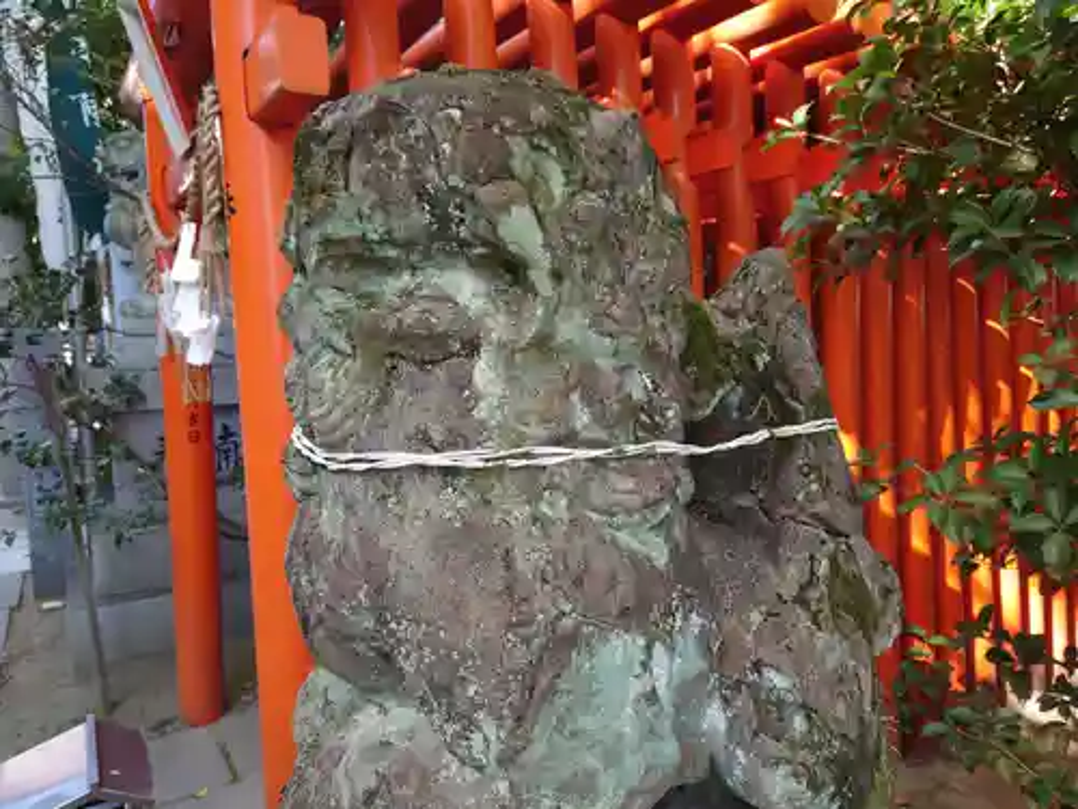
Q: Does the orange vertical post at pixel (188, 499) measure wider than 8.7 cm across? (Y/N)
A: Y.
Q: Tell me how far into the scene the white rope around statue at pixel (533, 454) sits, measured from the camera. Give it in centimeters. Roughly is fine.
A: 149
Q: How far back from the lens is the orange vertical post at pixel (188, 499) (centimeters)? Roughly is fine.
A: 338
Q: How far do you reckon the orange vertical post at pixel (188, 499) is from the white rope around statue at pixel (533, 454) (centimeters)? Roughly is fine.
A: 209
